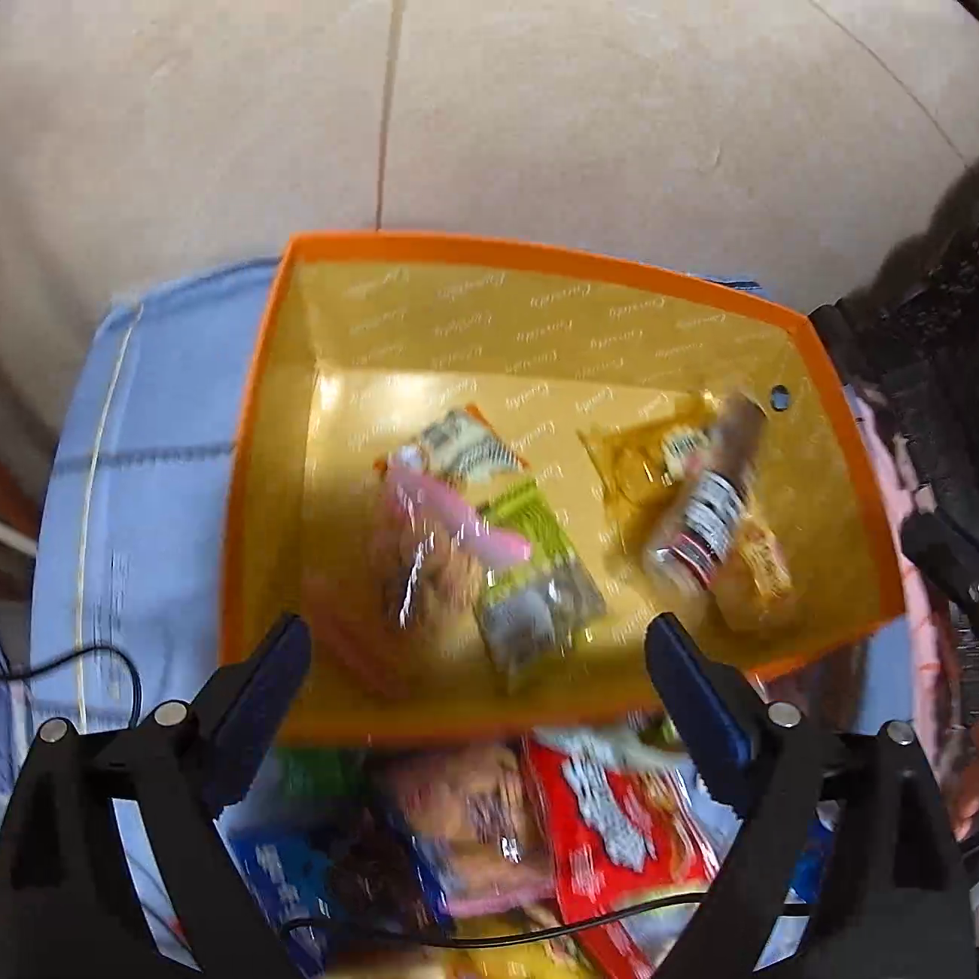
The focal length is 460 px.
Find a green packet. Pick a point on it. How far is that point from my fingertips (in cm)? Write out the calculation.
Where the fingertips would meet: pixel (476, 618), depth: about 13.1 cm
Green packet: pixel (529, 610), depth: about 23.7 cm
Ahead = object depth - fingertip depth = 23.7 - 13.1 = 10.6 cm
Right of the fingertips: about 2.8 cm
Down from the fingertips: about 2.4 cm
Distance = sqrt(ahead^2 + right^2 + down^2) = sqrt(10.6^2 + 2.8^2 + 2.4^2) = 11.2 cm
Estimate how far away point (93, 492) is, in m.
0.218
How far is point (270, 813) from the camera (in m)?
0.179
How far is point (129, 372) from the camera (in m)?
0.249
